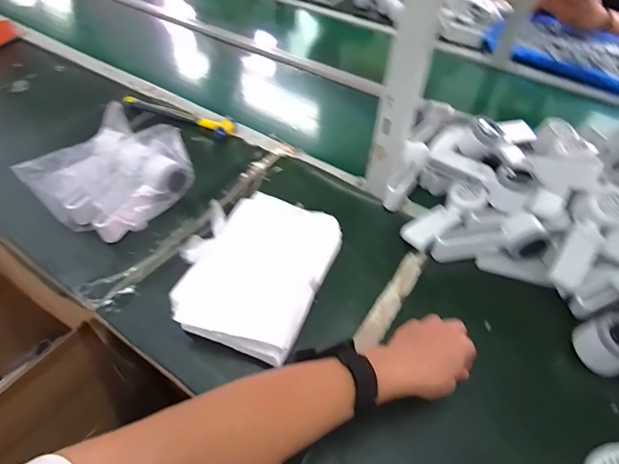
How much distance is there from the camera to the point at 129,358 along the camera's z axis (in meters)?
0.68

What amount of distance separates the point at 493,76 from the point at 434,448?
1013 mm

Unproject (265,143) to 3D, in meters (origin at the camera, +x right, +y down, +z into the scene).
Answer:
(-0.088, -0.177, 0.767)

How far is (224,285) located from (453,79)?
1.09 m

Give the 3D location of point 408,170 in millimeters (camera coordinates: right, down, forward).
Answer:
(169, -104, 650)

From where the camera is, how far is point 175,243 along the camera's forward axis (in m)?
0.57

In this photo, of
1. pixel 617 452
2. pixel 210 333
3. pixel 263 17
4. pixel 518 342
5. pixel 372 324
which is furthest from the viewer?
pixel 263 17

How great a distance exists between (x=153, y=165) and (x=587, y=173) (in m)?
0.65

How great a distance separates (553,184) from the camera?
57.2 centimetres

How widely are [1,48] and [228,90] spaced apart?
1.24 m

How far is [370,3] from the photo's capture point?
1280mm

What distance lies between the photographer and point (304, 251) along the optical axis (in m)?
0.53

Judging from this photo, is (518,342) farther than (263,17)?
No

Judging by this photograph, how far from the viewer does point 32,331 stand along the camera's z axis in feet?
3.23

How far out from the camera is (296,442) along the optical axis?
1.072 feet

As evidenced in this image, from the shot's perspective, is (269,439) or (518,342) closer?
(269,439)

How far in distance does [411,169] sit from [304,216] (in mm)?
218

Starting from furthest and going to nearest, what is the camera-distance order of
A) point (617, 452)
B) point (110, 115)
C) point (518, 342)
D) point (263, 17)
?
point (263, 17), point (110, 115), point (518, 342), point (617, 452)

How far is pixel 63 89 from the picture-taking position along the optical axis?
0.87 metres

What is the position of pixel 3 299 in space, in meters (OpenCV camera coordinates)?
(-0.734, 0.162, 0.916)

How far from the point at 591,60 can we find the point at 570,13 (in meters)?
0.20

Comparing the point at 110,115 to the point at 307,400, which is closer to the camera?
the point at 307,400

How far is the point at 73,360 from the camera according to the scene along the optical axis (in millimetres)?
595
